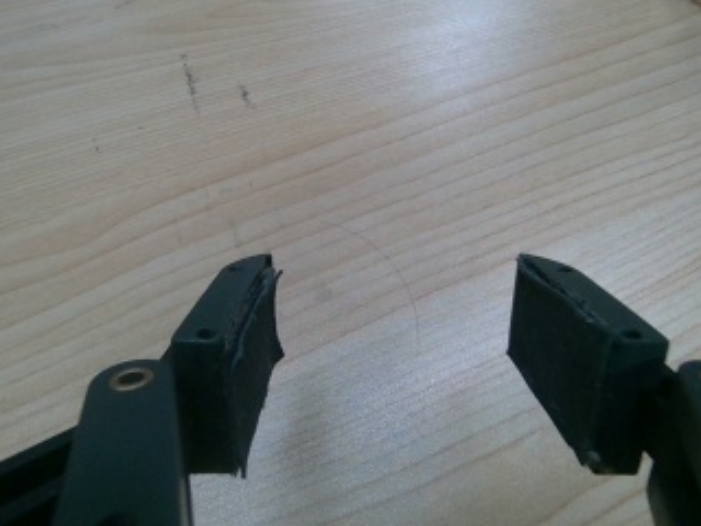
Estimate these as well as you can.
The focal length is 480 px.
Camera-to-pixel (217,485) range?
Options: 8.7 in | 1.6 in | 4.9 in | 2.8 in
4.9 in
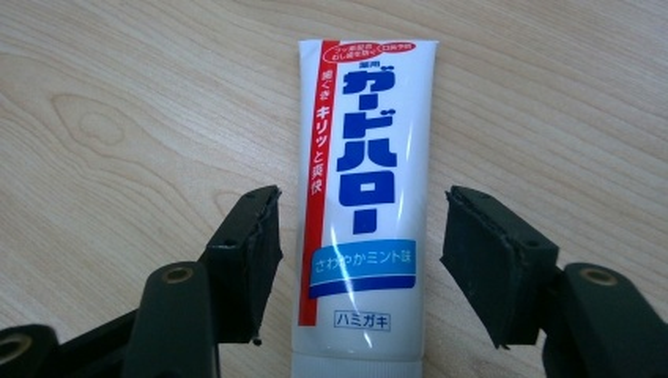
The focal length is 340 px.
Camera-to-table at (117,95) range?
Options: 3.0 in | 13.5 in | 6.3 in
6.3 in
